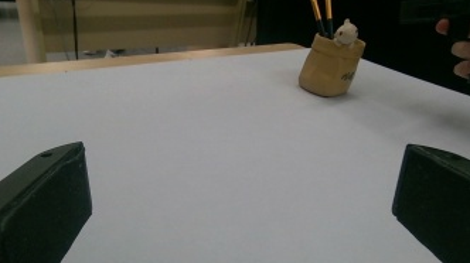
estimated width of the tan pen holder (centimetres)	7
